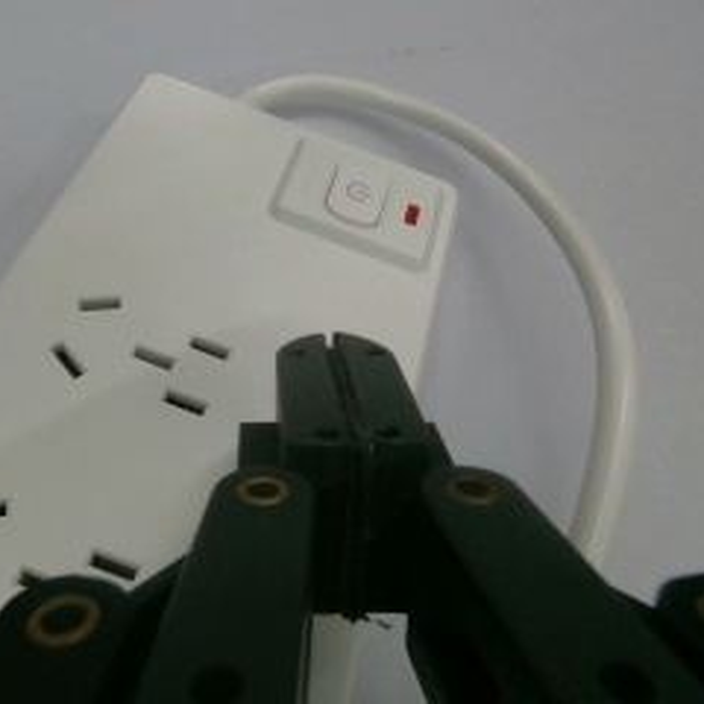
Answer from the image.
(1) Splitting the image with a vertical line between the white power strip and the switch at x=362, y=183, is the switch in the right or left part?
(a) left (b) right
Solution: (b)
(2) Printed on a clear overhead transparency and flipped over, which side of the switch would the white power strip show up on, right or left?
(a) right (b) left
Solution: (a)
